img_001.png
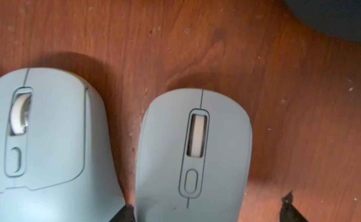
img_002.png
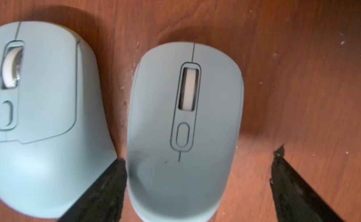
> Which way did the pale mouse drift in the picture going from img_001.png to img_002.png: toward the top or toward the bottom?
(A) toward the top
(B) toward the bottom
A
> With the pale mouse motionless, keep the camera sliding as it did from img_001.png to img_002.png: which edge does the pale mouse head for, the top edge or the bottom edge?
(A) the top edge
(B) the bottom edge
A
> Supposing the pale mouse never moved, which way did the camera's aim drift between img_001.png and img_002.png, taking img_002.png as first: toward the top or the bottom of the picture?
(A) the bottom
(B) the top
B
